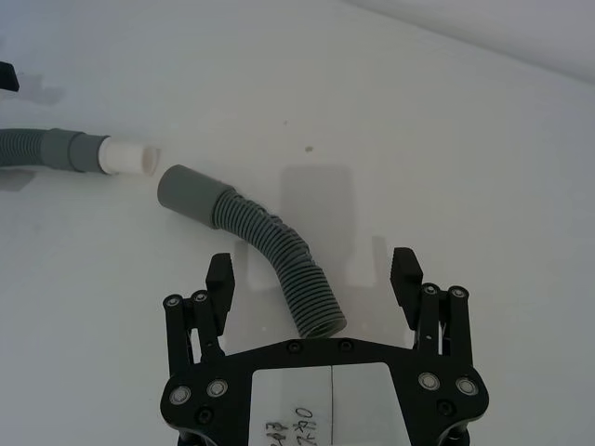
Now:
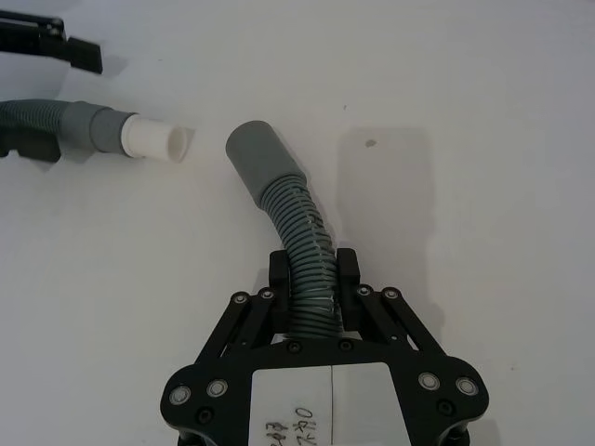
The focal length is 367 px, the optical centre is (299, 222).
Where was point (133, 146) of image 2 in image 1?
[109, 164]
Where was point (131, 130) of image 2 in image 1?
[107, 151]
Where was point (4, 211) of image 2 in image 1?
out of view
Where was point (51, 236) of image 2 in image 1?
[33, 246]
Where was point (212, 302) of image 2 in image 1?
[192, 282]
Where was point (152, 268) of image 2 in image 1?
[136, 262]
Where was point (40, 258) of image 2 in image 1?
[24, 266]
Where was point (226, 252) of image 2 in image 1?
[199, 242]
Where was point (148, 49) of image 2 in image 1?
[109, 86]
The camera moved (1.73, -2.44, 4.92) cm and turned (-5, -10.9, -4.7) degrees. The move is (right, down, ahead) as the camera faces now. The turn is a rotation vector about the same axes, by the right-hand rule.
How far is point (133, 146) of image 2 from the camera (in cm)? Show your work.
Match in image 1: (109, 164)
Lens distortion: small
Corrected for the turn = (109, 164) rotated by (5, 10.9, 4.7) degrees = (194, 124)
Shift in x = 194 - 133 = 61 px
Pixels from centre = 194 - 299 = -105 px
Depth = (focal length * move right - pixels from centre * move ahead) / shift = (367 * 1.73 - (-105) * 4.92) / 61 = (634.91 - (-516.6)) / 61 = 1151.51 / 61 = 18.9 cm
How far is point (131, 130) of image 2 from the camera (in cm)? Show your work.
Match in image 1: (107, 151)
Lens distortion: small
Corrected for the turn = (107, 151) rotated by (5, 10.9, 4.7) degrees = (193, 112)
Shift in x = 193 - 131 = 62 px
Pixels from centre = 193 - 299 = -106 px
Depth = (focal length * move right - pixels from centre * move ahead) / shift = (367 * 1.73 - (-106) * 4.92) / 62 = (634.91 - (-521.52)) / 62 = 1156.43 / 62 = 18.7 cm
